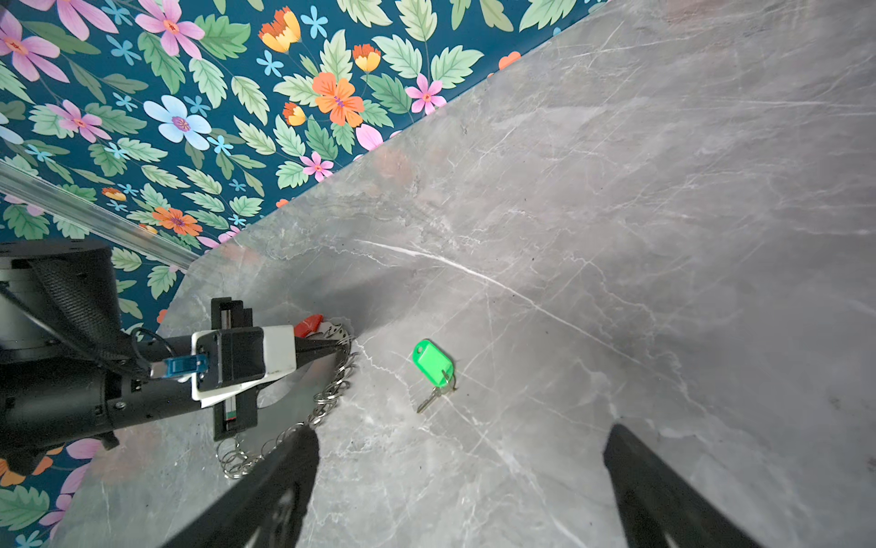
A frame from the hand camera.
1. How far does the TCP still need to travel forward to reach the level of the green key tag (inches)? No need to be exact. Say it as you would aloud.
five inches
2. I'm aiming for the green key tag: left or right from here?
left
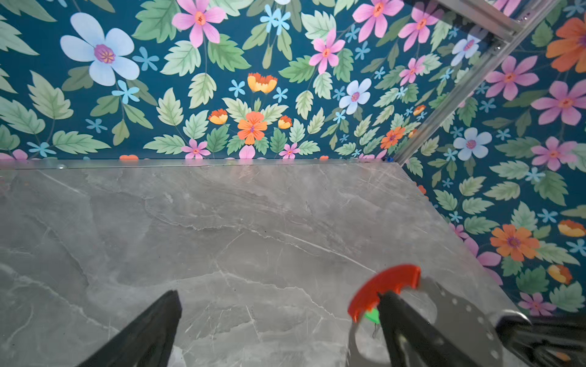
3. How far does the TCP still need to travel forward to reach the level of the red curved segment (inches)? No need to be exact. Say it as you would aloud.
five inches
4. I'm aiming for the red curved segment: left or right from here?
right
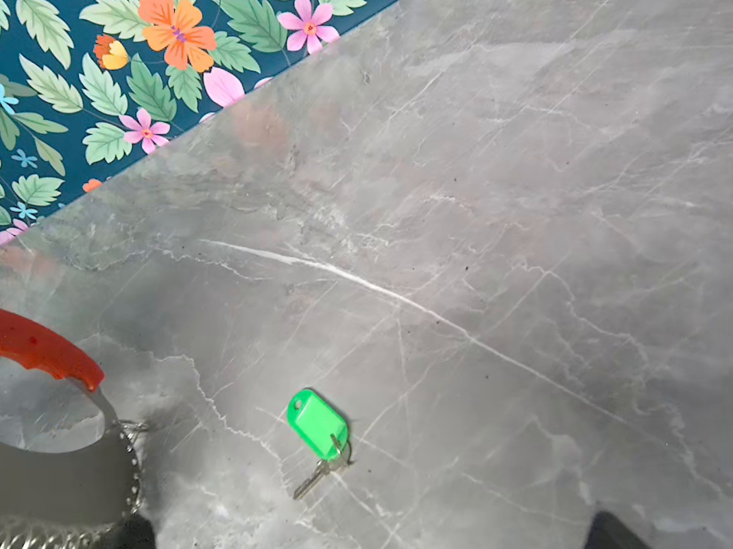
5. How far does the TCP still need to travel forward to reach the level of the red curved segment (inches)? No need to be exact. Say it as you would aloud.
six inches
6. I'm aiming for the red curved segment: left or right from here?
left
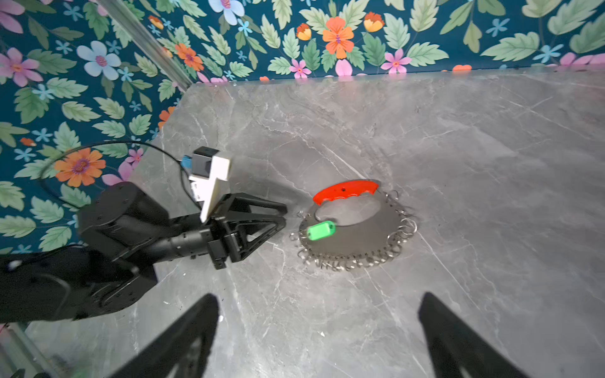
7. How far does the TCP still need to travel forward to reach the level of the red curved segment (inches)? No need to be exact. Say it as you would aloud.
eleven inches
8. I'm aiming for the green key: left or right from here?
right
